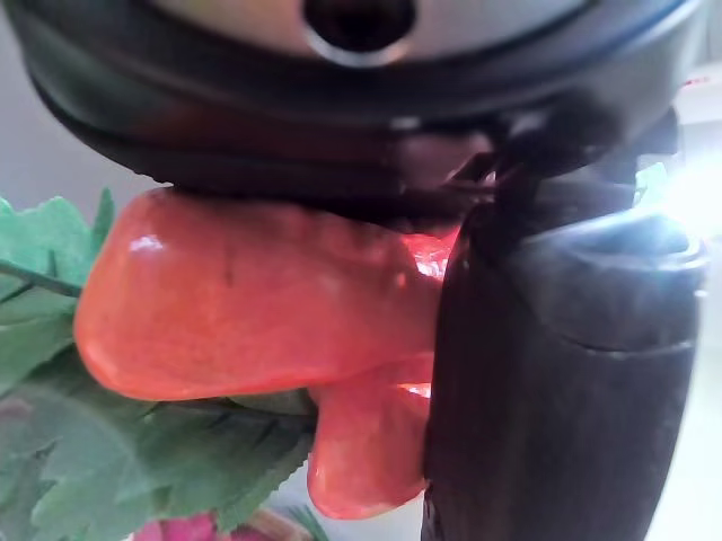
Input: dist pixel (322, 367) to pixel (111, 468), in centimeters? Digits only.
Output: 6.0
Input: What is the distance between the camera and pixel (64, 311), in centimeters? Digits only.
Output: 7.5
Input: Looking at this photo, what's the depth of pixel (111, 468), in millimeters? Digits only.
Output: 80
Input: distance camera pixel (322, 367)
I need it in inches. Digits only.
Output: 2.6
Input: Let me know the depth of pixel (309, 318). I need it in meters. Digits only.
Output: 0.065
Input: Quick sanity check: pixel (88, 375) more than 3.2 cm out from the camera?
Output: Yes
